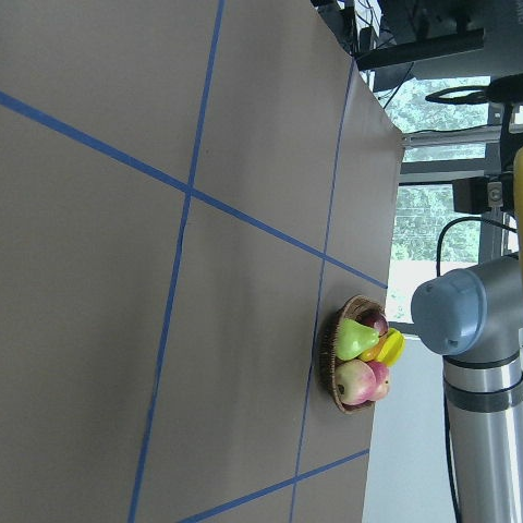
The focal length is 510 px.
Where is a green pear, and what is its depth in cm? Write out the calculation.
Location: (355, 337)
Endpoints: (348, 359), (361, 325)
Size in pixels = √((361 - 348)² + (359 - 325)²) = 36 px
Real size ≈ 6.8 cm
Depth = focal length · real size / size in pixels = 510 · 6.8 / 36 = 96.3 cm
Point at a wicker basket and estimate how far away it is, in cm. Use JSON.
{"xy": [357, 305], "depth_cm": 102.3}
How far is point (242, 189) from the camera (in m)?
0.697
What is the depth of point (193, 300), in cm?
61.6
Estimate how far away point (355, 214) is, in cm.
106.0
